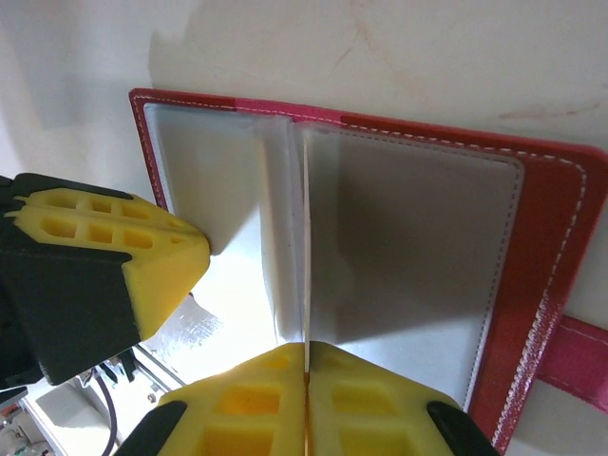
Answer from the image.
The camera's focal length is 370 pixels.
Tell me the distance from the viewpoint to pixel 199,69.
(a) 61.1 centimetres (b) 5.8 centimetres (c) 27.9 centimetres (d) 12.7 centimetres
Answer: (d)
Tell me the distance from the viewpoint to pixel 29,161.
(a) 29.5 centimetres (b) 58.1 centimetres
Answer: (a)
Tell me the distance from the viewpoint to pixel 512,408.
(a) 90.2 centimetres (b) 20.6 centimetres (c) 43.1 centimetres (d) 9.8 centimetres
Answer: (d)
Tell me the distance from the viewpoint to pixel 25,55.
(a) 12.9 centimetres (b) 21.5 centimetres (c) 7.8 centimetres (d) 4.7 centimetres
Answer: (b)
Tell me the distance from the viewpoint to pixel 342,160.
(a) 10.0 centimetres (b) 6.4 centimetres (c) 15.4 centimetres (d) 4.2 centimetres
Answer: (a)
